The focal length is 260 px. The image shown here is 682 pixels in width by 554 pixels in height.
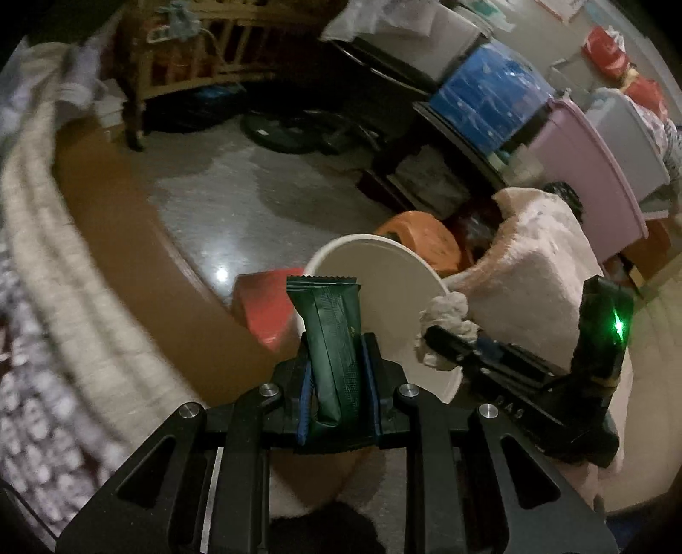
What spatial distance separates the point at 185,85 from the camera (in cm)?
61.9

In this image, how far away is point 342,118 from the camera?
3.667ft

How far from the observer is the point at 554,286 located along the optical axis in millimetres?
349

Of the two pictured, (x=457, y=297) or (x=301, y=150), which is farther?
(x=301, y=150)

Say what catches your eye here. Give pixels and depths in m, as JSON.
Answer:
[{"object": "dark green wrapper", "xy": [330, 337], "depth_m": 0.105}, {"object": "white bin", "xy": [384, 273], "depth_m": 0.438}, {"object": "wad", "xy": [443, 318], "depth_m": 0.192}, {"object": "pink fluffy blanket", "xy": [533, 264], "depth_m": 0.367}]

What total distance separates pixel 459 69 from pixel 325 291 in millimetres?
917

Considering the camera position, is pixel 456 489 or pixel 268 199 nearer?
pixel 456 489

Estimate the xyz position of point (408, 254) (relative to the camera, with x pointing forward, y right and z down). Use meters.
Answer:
(0.405, 0.113, -0.038)

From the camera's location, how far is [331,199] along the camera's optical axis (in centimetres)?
94.4

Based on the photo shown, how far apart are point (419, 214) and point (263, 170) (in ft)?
1.861

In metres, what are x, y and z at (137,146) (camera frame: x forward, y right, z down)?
(0.652, -0.719, -0.475)

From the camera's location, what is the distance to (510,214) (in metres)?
0.669

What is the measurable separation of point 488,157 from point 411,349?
0.670 metres

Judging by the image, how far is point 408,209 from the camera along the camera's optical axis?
947 millimetres

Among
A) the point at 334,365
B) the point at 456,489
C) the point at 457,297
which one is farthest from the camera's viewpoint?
the point at 457,297

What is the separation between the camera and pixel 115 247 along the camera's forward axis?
14.3 centimetres

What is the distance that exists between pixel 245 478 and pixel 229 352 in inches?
4.63

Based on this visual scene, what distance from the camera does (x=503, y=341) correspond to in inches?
18.42
